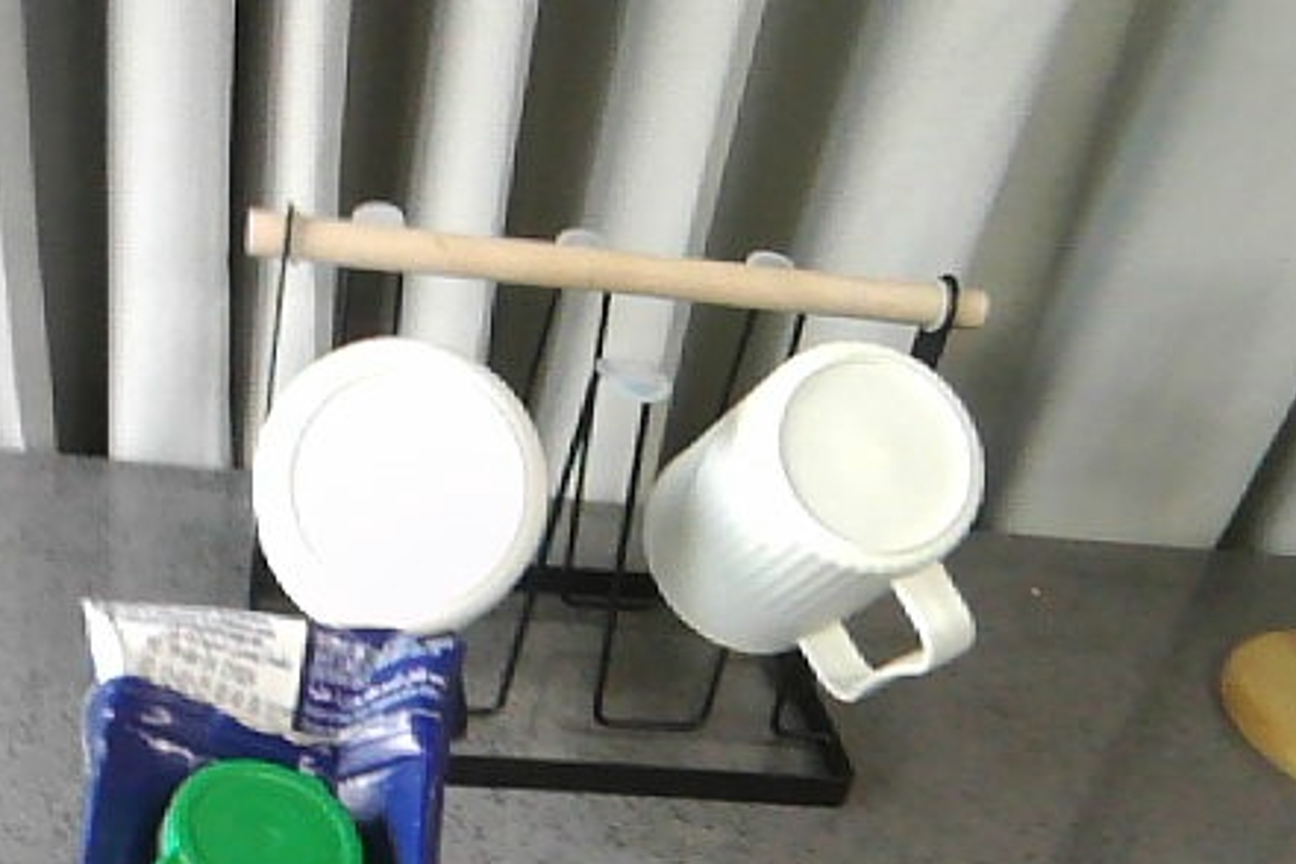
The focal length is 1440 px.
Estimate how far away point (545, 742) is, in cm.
53.8
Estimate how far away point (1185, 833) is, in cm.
55.0
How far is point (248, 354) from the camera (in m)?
0.642
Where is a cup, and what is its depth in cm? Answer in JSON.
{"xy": [827, 498], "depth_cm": 43.4}
